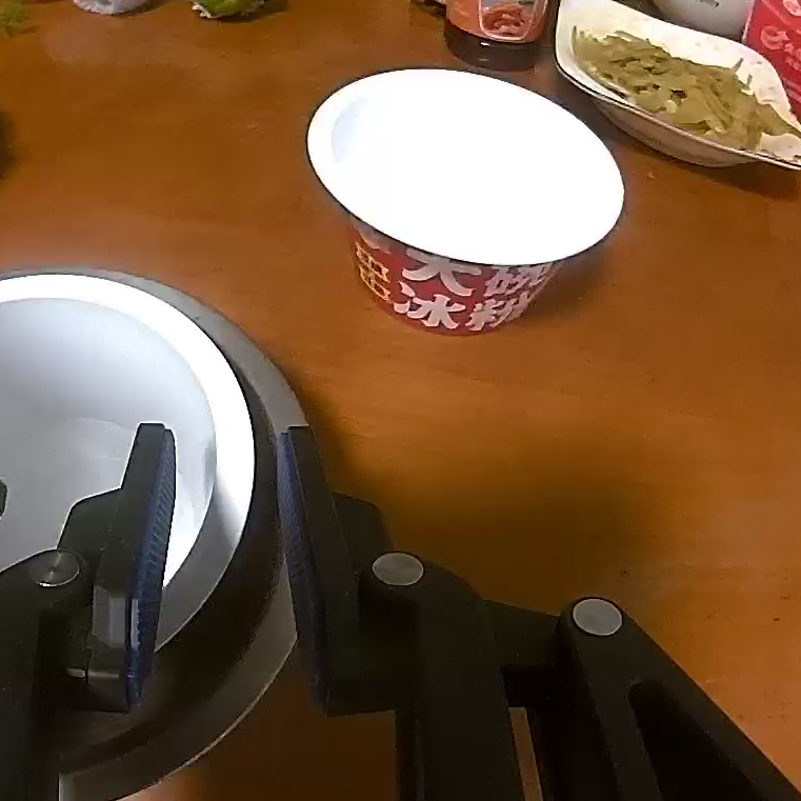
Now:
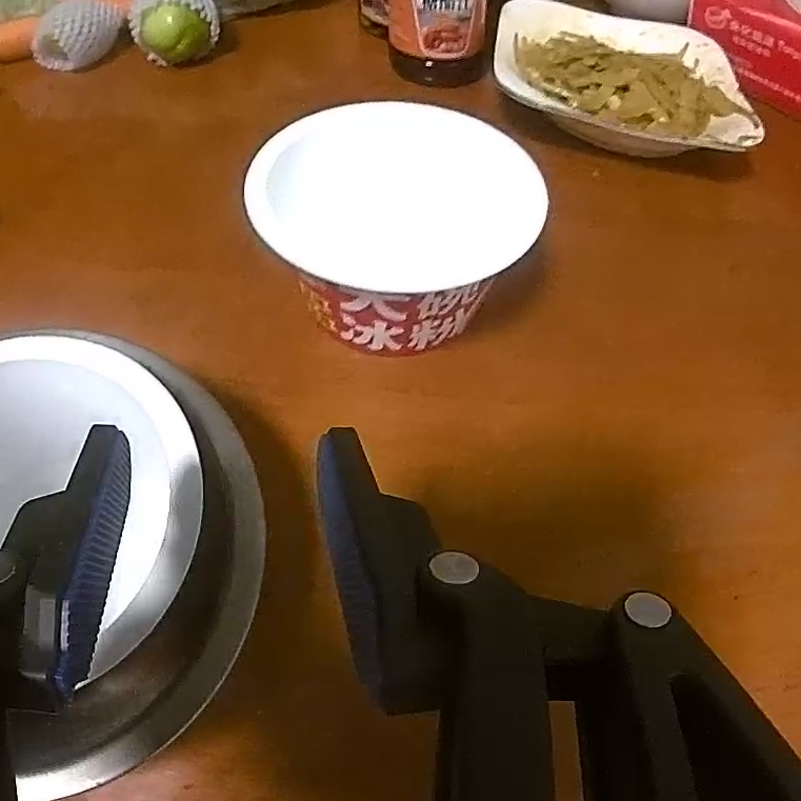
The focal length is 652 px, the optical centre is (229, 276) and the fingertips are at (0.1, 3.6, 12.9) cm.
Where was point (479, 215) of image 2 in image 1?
[550, 195]
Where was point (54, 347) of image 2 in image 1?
[82, 287]
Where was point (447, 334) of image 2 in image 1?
[507, 317]
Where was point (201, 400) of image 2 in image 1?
[248, 357]
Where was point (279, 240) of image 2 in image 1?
[345, 193]
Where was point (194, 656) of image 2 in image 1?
[239, 649]
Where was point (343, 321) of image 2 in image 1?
[401, 291]
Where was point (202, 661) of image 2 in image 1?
[249, 654]
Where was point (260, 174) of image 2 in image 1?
[325, 123]
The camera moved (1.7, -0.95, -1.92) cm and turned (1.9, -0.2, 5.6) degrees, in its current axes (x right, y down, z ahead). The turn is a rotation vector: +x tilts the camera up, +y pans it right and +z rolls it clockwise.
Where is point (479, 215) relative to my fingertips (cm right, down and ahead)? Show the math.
In image 1: (550, 195)
Lens distortion: too large to triangulate
Depth ≈ 23.3 cm
Right of the camera ≈ 9.4 cm
Down from the camera ≈ -2.3 cm
From the fingertips = (right, down, depth) − fingertips = (9.4, -2.3, 23.3) − (0.1, 3.6, 12.9) = (9.3, -5.9, 10.4) cm
Would the fingertips close on that exact spot? no
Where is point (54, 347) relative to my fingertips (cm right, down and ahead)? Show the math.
In image 1: (82, 287)
Lens distortion: too large to triangulate
Depth ≈ 18.6 cm
Right of the camera ≈ -5.2 cm
Down from the camera ≈ 2.1 cm
From the fingertips = (right, down, depth) − fingertips = (-5.2, 2.1, 18.6) − (0.1, 3.6, 12.9) = (-5.3, -1.5, 5.7) cm
Would the fingertips close on that exact spot? no
